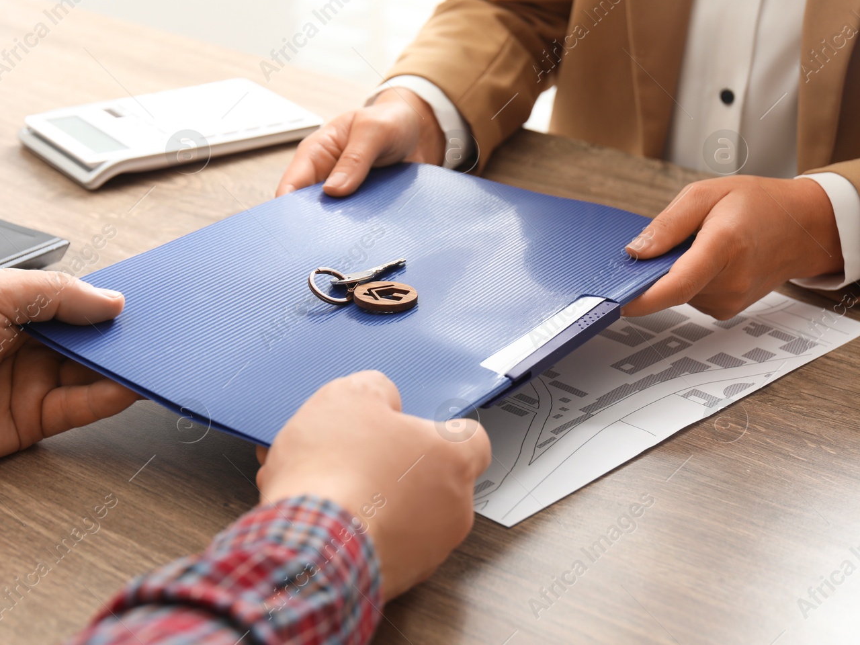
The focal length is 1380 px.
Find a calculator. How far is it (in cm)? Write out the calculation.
Location: (164, 129)
Endpoints: (24, 144), (314, 114)
Size in pixels = sqrt((314 - 24)**2 + (144 - 114)**2) = 292 px
Physical size ~ 20.2 cm
Distance from the camera = focal length * physical size / size in pixels = 1380 * 20.2 / 292 = 95.5 cm
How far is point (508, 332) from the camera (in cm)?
66.2
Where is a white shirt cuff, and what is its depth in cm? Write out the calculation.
Location: (441, 114)
Endpoints: (400, 75), (476, 157)
Size in pixels = sqrt((476 - 400)**2 + (157 - 75)**2) = 112 px
Physical size ~ 7.5 cm
Distance from the camera = focal length * physical size / size in pixels = 1380 * 7.5 / 112 = 92.4 cm
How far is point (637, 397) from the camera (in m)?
0.69
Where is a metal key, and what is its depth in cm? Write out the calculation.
Location: (367, 274)
Endpoints: (330, 285), (404, 261)
Size in pixels = sqrt((404 - 330)**2 + (285 - 261)**2) = 78 px
Physical size ~ 3.9 cm
Distance from the camera = focal length * physical size / size in pixels = 1380 * 3.9 / 78 = 69.0 cm
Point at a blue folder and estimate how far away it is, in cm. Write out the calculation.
Location: (295, 342)
Endpoints: (37, 336), (677, 250)
Size in pixels = sqrt((677 - 37)**2 + (336 - 250)**2) = 646 px
Physical size ~ 32.1 cm
Distance from the camera = focal length * physical size / size in pixels = 1380 * 32.1 / 646 = 68.6 cm
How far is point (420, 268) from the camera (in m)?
0.72
